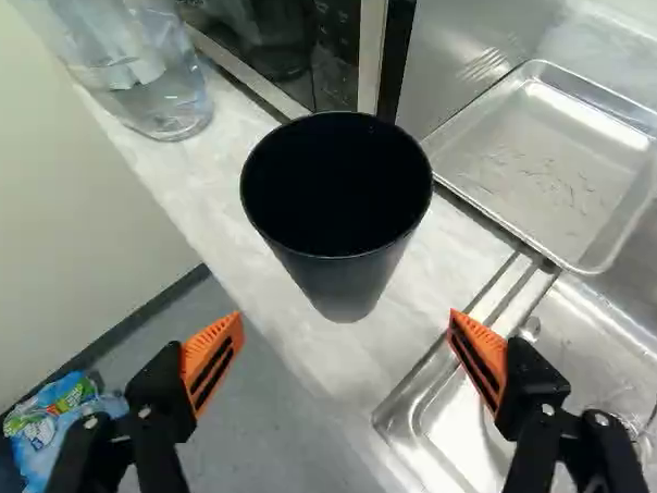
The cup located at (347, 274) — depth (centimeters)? about 11.7 cm
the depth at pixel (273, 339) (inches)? about 10.0 in
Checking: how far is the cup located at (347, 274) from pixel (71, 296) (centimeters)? about 110.5 cm
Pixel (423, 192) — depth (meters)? about 0.121 m
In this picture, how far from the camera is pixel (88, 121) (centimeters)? about 59.1 cm
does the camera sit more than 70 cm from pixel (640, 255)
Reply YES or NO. NO
